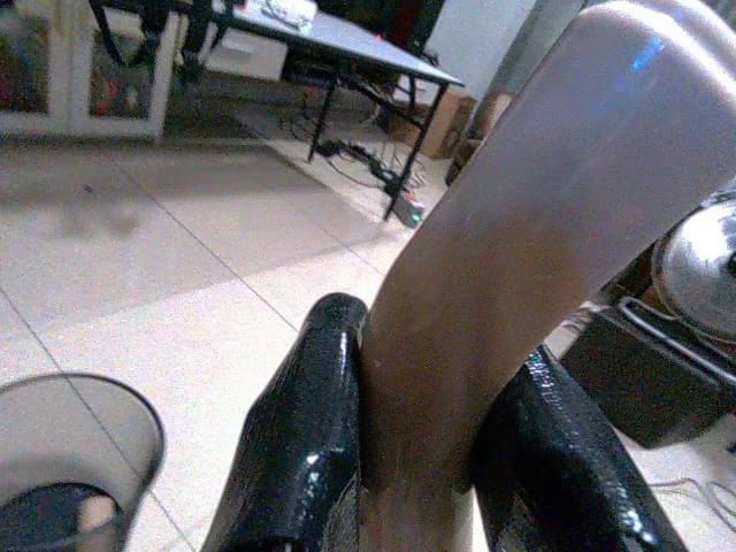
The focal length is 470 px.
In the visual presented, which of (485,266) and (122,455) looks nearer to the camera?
(485,266)

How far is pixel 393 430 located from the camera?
0.221 ft

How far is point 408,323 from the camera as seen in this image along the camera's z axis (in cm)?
6.2

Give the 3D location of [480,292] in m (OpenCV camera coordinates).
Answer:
(0.014, 0.002, 0.058)

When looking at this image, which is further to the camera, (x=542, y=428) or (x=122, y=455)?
(x=122, y=455)

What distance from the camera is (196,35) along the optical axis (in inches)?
34.19

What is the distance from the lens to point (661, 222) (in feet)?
0.197

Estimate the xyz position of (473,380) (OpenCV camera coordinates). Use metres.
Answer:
(0.014, 0.014, 0.061)

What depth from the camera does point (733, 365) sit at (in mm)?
1279

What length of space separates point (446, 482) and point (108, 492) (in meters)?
0.857

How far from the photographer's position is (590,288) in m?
0.061

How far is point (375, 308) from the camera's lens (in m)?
0.069

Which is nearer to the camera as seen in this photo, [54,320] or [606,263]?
[606,263]

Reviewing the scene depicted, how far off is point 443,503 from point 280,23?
4.167ft

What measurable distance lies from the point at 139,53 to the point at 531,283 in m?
1.007

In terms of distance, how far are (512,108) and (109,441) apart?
2.655 ft

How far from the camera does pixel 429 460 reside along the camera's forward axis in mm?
67
